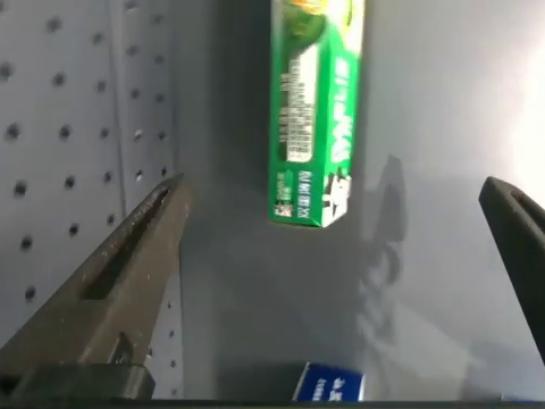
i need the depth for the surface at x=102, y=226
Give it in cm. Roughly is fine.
21 centimeters
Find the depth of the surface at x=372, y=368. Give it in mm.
242 millimeters
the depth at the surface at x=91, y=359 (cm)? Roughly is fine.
7 centimeters
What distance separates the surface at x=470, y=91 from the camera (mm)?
204 millimeters
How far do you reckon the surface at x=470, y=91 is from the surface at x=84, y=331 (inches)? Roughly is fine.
9 inches
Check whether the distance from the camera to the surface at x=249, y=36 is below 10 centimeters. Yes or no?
no
